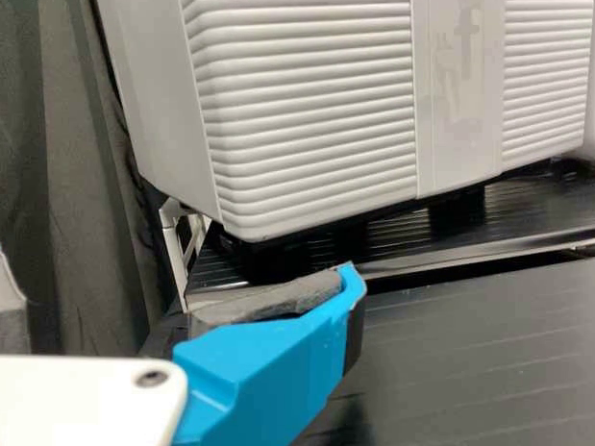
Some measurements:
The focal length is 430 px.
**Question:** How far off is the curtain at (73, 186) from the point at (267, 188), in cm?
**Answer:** 66.0 cm.

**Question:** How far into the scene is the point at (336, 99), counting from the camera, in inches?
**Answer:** 11.0 in.

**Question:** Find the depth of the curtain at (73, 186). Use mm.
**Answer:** 808 mm.

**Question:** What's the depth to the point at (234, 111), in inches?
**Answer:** 10.4 in.

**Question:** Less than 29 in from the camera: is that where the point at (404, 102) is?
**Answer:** Yes.

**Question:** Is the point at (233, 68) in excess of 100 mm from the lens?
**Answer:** Yes.

